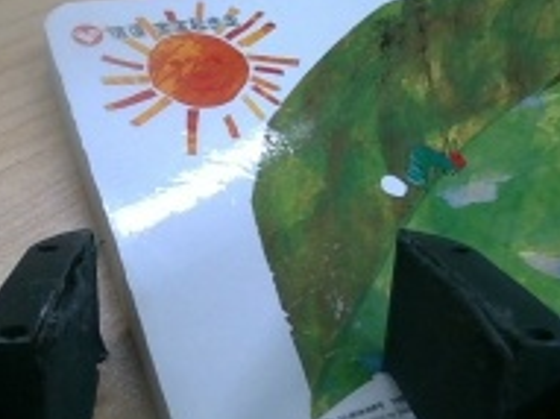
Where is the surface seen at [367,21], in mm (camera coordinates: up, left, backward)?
(46, -21, -166)

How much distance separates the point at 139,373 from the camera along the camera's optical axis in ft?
0.313

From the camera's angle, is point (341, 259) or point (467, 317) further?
point (341, 259)

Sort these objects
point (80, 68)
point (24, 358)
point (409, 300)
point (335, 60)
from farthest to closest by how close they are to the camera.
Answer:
1. point (335, 60)
2. point (80, 68)
3. point (409, 300)
4. point (24, 358)

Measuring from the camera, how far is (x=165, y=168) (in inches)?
4.48

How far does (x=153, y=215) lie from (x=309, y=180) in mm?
31

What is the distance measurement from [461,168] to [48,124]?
0.086 metres

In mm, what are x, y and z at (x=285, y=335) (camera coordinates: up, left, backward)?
(-19, -1, -97)

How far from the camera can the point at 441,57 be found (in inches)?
6.36

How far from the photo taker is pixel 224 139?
0.403ft

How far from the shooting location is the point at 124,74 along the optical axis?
129mm

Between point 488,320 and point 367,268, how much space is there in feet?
0.111

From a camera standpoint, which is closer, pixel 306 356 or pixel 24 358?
pixel 24 358

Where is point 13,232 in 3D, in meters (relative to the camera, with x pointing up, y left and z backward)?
(-0.004, 0.052, -0.118)

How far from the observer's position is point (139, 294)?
0.313ft

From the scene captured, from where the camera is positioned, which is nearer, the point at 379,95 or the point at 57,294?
the point at 57,294

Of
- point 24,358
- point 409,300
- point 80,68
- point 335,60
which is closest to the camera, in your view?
point 24,358

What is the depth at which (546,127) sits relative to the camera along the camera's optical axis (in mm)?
150

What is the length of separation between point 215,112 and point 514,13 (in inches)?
3.78

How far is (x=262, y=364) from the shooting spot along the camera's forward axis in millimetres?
94

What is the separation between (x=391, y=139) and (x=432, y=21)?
0.053m

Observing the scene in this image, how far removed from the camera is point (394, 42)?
161 mm

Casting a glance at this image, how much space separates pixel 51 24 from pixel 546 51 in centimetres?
12.2
